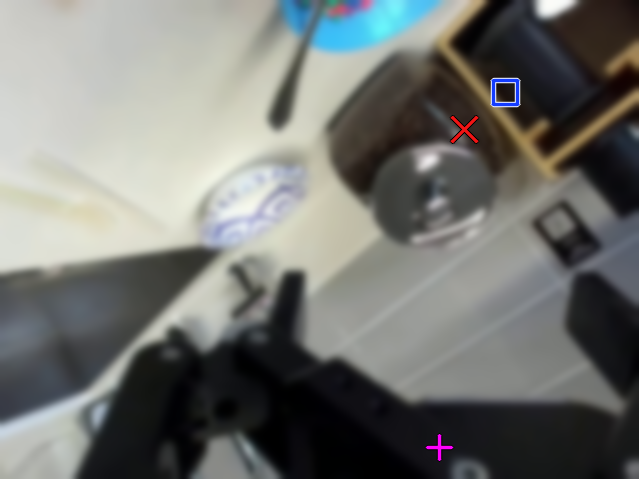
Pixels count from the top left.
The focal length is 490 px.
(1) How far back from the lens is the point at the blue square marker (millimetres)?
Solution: About 586 millimetres
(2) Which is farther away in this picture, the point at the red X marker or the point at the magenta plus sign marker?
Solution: The point at the red X marker
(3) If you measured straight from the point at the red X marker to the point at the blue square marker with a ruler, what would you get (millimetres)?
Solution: About 149 millimetres
